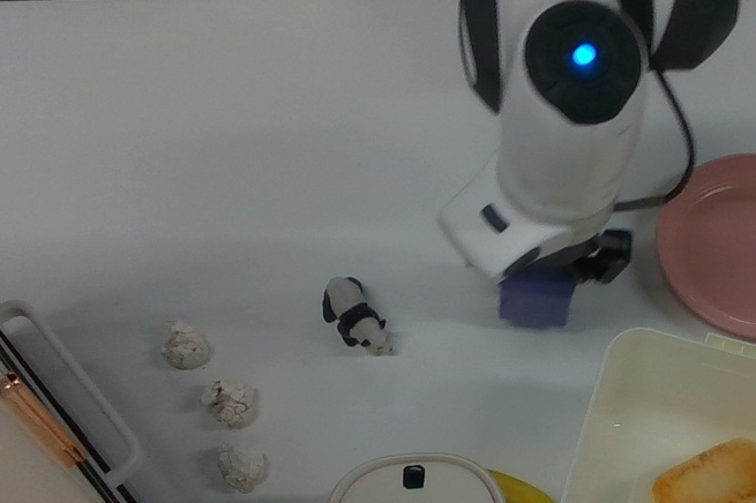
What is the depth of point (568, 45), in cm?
57.7
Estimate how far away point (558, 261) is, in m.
0.78
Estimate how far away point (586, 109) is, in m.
0.58
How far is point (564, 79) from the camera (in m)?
0.57
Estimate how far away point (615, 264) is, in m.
0.83
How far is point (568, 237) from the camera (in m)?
0.72
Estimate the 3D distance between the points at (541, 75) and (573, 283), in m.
0.33
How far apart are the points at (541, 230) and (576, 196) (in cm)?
4.7
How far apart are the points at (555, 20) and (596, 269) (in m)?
0.31
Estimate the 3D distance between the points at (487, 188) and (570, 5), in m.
0.16
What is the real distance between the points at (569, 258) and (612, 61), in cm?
22.2
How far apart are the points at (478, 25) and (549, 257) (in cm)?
19.5
